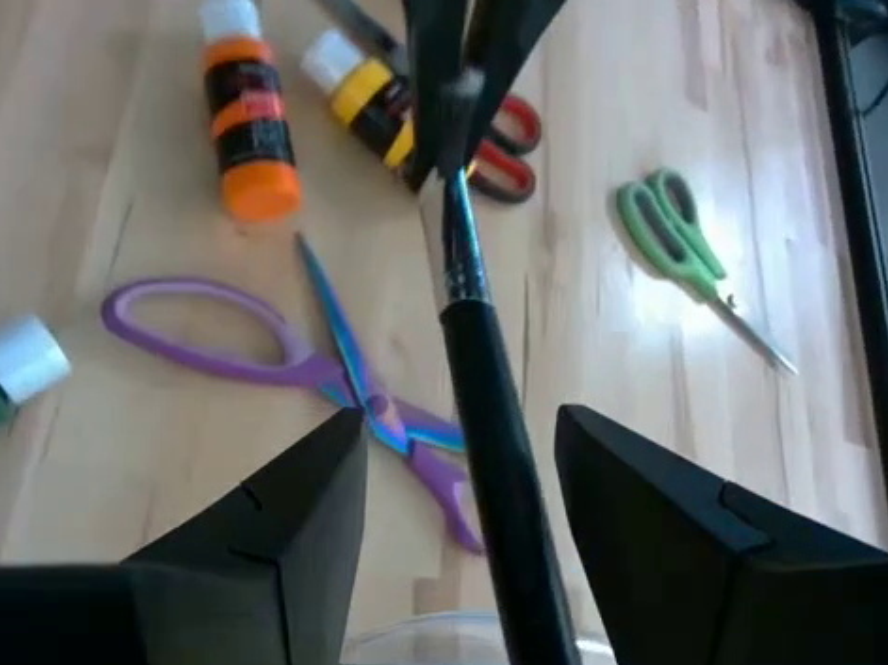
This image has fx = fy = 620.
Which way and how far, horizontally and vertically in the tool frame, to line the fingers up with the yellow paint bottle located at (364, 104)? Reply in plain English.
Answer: It's 3.8 cm left and 5.5 cm up in the gripper's frame.
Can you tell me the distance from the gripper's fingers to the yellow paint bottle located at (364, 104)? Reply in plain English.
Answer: Roughly 23.5 cm.
